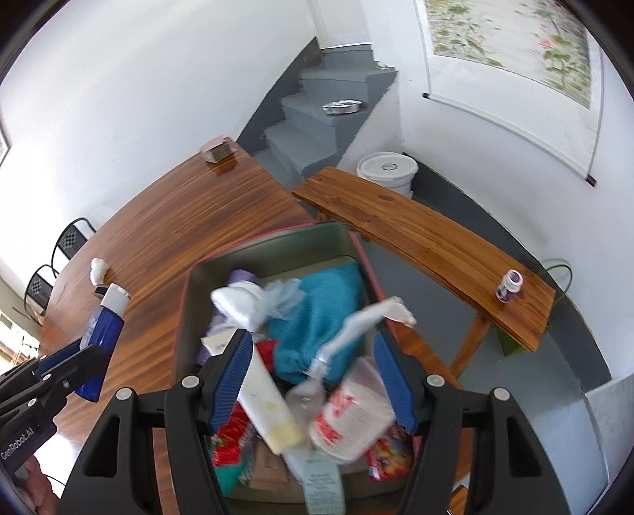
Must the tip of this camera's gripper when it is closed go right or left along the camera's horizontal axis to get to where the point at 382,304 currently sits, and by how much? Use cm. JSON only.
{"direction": "right", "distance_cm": 4.2}

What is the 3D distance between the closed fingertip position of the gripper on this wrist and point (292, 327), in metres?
0.046

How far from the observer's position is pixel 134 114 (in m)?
1.166

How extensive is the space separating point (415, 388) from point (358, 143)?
1326 mm

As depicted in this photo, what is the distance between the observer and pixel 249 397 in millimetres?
134

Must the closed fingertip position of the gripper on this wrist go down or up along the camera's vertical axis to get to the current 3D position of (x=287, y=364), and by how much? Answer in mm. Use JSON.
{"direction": "down", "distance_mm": 27}

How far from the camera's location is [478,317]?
1.700 feet

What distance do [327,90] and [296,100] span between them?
313 mm

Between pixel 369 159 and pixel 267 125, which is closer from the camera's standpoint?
pixel 369 159

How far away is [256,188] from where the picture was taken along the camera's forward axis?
16.41 inches

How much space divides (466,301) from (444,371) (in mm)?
443

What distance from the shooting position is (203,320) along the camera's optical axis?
0.237 meters

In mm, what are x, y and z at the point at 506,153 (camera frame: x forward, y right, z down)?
(617, 725, -439)

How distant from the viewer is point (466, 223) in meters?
0.999

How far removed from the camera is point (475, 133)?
0.712m

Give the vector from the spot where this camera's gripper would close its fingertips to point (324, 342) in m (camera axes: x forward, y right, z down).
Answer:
(0.018, 0.006, 0.008)

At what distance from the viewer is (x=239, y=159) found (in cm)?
53.8

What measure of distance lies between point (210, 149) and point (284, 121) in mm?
1508

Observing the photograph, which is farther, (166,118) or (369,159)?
(166,118)

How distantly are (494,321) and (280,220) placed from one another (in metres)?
0.539

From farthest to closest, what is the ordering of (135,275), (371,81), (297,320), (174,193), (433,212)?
(371,81) > (433,212) > (174,193) > (135,275) > (297,320)

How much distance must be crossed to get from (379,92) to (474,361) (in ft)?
4.346

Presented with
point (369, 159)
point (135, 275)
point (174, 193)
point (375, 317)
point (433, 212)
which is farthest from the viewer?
point (369, 159)

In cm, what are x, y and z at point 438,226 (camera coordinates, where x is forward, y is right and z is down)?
(65.7, 37.7, -13.5)

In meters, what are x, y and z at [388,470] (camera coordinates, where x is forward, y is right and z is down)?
(0.106, 0.046, 0.122)

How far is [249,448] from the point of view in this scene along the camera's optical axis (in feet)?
0.460

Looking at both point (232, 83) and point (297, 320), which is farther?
point (232, 83)
